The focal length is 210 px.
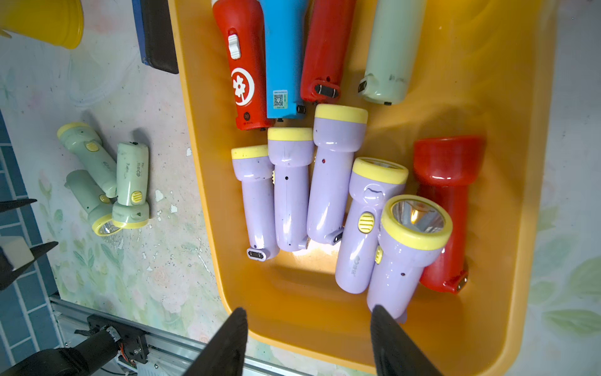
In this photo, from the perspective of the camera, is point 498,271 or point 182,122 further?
point 182,122

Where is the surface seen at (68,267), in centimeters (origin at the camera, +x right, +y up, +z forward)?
(-57.9, -16.7, 51.9)

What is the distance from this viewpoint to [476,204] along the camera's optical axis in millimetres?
173

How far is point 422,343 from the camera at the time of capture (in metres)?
0.18

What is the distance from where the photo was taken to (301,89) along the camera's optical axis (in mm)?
192

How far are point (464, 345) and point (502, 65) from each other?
19.4 centimetres

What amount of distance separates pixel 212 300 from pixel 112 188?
9.10 inches

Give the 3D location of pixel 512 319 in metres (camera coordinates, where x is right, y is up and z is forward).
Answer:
(0.133, -0.074, 0.134)

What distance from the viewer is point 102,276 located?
46.5 centimetres

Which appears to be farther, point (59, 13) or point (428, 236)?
point (59, 13)

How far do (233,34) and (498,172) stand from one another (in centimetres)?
24.4

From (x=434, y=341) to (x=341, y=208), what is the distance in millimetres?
133

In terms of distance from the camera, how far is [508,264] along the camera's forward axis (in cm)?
13.5

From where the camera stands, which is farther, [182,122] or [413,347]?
[182,122]

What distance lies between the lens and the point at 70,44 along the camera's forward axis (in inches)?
13.45

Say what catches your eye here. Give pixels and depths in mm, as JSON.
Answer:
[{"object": "tray", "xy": [523, 163], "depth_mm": 121}]

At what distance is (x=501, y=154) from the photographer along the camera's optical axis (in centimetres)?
14.2

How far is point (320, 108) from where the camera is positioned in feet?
0.58
